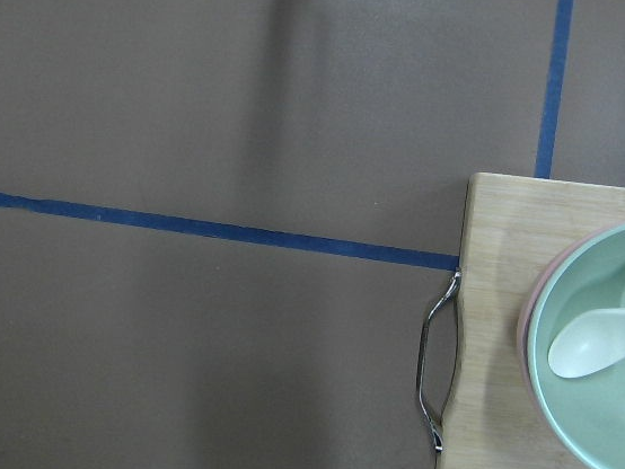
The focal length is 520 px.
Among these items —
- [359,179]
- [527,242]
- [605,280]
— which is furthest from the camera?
[359,179]

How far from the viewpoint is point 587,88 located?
33.7 cm

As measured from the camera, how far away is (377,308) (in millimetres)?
342

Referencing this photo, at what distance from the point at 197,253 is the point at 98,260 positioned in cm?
6.8

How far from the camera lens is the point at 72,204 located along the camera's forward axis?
0.360m

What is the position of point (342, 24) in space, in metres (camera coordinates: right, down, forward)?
(0.020, -0.141, 0.350)

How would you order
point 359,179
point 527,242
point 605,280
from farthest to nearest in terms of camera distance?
point 359,179, point 527,242, point 605,280

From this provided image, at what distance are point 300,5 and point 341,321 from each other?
21.4 centimetres

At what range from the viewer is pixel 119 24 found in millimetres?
362

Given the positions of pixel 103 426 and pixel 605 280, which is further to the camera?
pixel 103 426

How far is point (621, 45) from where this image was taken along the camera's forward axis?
33.6 cm

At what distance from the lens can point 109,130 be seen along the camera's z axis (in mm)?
360

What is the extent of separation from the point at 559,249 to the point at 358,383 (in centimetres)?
15.4

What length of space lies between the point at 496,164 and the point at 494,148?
0.011 m

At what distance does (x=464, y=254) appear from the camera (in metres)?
0.328

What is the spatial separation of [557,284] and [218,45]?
0.261 metres

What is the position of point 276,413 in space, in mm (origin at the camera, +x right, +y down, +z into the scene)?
(-23, 118, 345)

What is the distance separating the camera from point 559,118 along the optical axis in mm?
337

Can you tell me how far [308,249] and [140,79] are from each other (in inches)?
6.42

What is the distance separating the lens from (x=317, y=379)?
344mm

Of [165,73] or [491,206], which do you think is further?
[165,73]

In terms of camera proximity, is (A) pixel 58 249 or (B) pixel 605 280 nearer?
(B) pixel 605 280

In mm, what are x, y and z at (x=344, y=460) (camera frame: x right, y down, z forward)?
(21, 148, 341)
